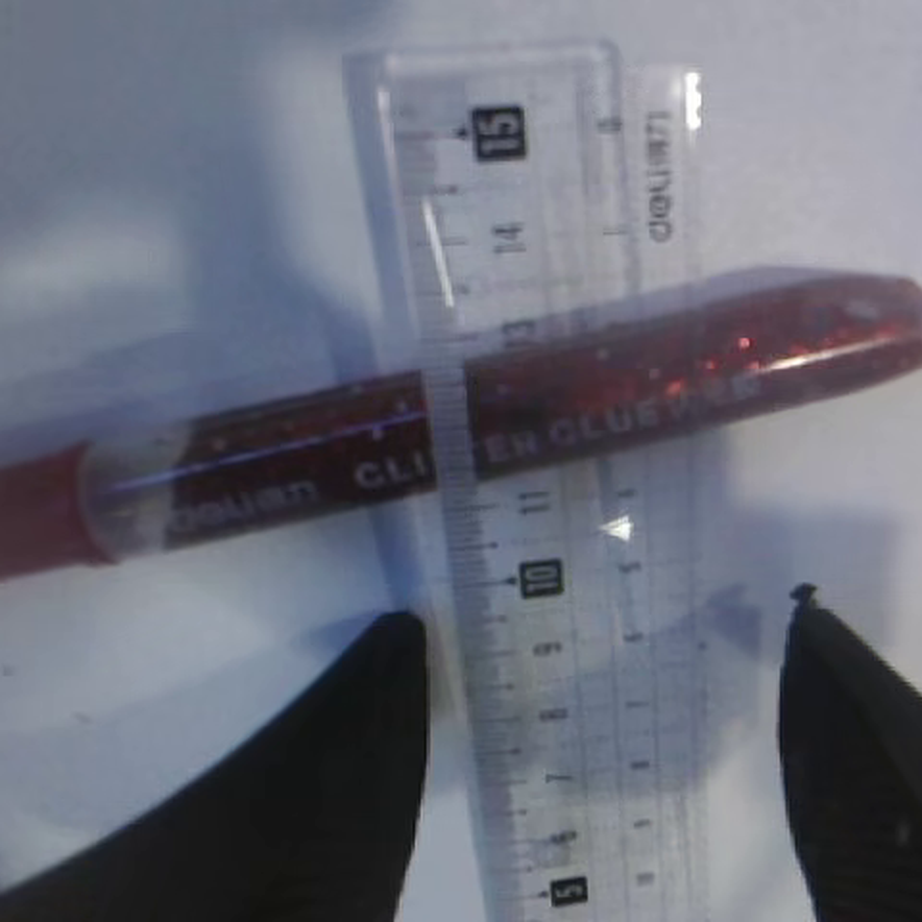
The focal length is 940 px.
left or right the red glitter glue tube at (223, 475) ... Left
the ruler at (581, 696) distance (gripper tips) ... 5 mm
